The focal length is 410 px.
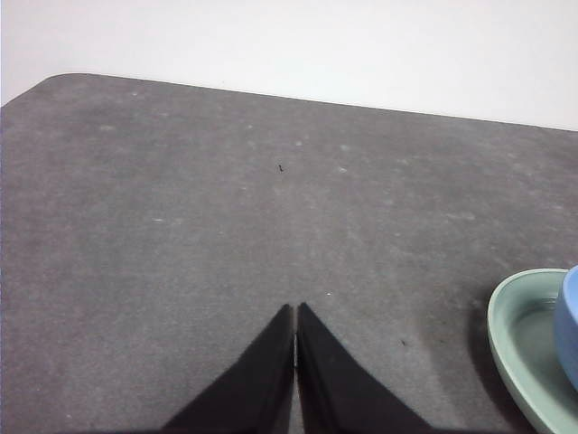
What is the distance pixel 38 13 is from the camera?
0.603 m

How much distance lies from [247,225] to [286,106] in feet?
1.154

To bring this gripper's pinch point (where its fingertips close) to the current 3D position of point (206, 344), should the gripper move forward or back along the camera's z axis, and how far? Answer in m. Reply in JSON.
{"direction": "forward", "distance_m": 0.133}

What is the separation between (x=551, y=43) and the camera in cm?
68.8

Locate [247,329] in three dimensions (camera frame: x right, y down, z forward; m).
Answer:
(-0.032, 0.074, 0.271)

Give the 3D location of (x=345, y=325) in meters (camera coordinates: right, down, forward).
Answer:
(0.035, 0.076, 0.286)

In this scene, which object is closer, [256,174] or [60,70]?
[256,174]

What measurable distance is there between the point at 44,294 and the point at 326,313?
0.189 meters

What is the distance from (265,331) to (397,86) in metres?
0.682

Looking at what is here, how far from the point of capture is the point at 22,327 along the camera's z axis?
0.812 feet

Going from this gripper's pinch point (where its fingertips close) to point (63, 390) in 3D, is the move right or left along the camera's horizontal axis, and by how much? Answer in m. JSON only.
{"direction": "left", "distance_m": 0.125}

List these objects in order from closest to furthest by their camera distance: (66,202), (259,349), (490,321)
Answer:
1. (259,349)
2. (490,321)
3. (66,202)

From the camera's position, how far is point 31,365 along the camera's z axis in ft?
0.748

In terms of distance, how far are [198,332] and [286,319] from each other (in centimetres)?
17.1

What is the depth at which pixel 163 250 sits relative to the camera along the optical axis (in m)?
0.325

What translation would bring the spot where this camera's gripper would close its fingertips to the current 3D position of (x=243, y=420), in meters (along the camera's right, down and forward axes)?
(-0.010, 0.004, -0.054)

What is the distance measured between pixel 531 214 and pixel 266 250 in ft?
1.049

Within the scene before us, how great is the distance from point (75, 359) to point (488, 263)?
334 millimetres

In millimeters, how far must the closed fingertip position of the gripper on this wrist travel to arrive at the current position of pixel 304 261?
215

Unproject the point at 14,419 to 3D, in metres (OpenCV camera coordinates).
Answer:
(-0.140, 0.100, 0.203)

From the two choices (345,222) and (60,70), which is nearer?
(345,222)

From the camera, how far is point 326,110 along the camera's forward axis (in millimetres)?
678

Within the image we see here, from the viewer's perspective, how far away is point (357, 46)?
666 millimetres

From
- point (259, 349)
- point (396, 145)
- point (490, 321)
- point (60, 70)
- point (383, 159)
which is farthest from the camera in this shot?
point (60, 70)

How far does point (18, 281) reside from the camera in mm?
277

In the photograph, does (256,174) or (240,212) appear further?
(256,174)

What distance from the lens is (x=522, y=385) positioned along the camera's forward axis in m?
0.258
